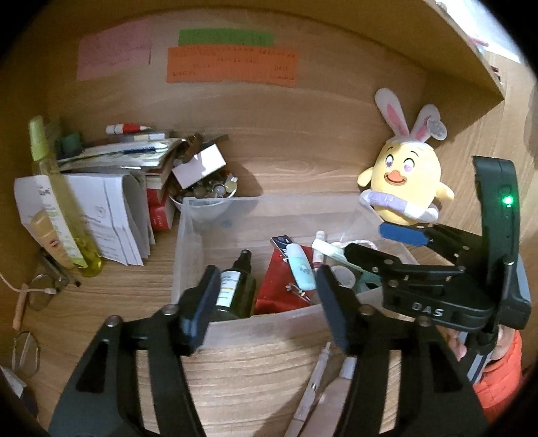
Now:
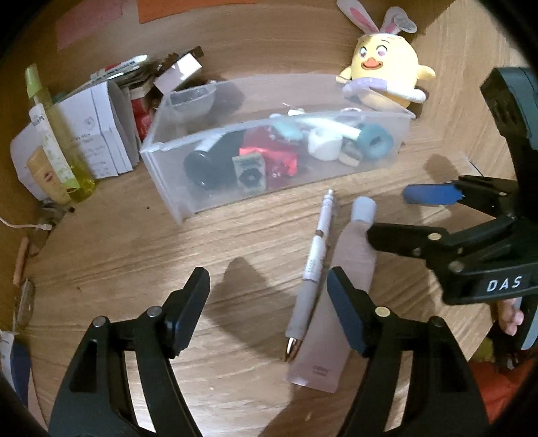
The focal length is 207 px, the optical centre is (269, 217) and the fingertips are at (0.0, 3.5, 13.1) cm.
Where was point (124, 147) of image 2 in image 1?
[136, 245]
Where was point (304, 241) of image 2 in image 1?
[300, 387]
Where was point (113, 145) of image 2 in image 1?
[125, 241]
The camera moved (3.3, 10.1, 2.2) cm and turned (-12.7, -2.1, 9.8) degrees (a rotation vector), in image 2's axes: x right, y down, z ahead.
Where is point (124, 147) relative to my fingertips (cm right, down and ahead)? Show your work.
Same point in image 1: (136, 245)
Lens distortion: too large to triangulate
Depth: about 20.3 cm
Right of the camera: about -18.2 cm
Down from the camera: about -8.8 cm
Offset = (right, down, depth) - fingertips = (-18.2, -8.8, 20.3) - (0.0, 3.5, 13.1) = (-18.2, -12.3, 7.2) cm
Would the fingertips close on that exact spot? no
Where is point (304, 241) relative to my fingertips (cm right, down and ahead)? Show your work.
Same point in image 1: (300, 387)
Lens distortion: too large to triangulate
Depth: about 15.7 cm
Right of the camera: about 2.8 cm
Down from the camera: about 1.9 cm
Offset = (right, down, depth) - fingertips = (2.8, 1.9, 15.7) - (0.0, 3.5, 13.1) = (2.8, -1.6, 2.6) cm
Would the fingertips close on that exact spot? no
